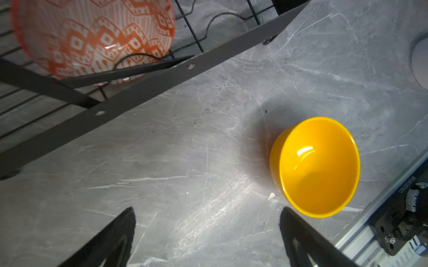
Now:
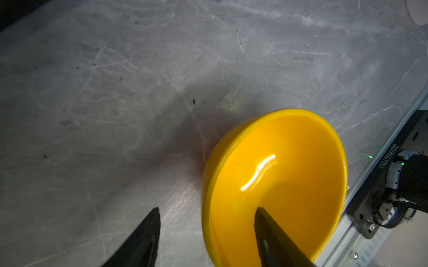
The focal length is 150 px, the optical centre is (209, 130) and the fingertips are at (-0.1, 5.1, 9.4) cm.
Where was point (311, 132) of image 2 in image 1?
[336, 133]
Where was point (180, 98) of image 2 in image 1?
[259, 108]
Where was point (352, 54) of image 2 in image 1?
[370, 101]
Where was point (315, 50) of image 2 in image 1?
[342, 95]
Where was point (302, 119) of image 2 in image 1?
[331, 124]
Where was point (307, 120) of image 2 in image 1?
[334, 125]
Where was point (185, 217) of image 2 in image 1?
[250, 179]
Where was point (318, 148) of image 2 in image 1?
[340, 145]
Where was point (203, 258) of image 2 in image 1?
[256, 213]
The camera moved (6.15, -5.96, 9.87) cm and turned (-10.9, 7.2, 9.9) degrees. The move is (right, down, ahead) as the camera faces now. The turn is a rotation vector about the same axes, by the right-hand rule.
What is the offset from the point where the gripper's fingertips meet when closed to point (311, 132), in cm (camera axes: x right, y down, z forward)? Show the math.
Match in image 1: (336, 133)
Lens distortion: small
With the camera's turn undone = (336, 133) rotated by (10.9, -7.2, -9.9) degrees = (306, 86)
Parallax in y = 86 - 132 = -46 px
Pixels from centre = 86 - 130 = -44 px
Depth = (focal length × move down - pixels from centre × move ahead) / parallax = (150 × (-5.96) - (-44) × 9.87) / (-46) = (-894 - (-434.28)) / (-46) = -459.72 / (-46) = 10.0 cm
Right of the camera = (x - centre x) × depth / focal length = (311 - 209) × 10.0 / 150 = 6.8 cm
Down from the camera = (y - centre y) × depth / focal length = (132 - 130) × 10.0 / 150 = 0.1 cm
Offset = (right, down, depth) - fingertips = (6.8, 0.1, 10.0) - (-0.1, 5.1, 9.4) = (6.9, -5.0, 0.6) cm
Between the fingers? no
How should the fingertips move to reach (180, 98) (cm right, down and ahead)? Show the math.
Match in image 1: (259, 108)
Lens distortion: small
With the camera's turn undone = (259, 108) rotated by (10.9, -7.2, -9.9) degrees = (234, 72)
Parallax in x = 234 - 180 = 54 px
Pixels from centre = 234 - 209 = 25 px
Depth = (focal length × move right - pixels from centre × move ahead) / parallax = (150 × 6.15 - 25 × 9.87) / 54 = (922.5 - 246.75) / 54 = 675.75 / 54 = 12.5 cm
Right of the camera ≈ -2.3 cm
Down from the camera ≈ -2.5 cm
Offset = (right, down, depth) - fingertips = (-2.3, -2.5, 12.5) - (-0.1, 5.1, 9.4) = (-2.2, -7.6, 3.1) cm
Between the fingers? no
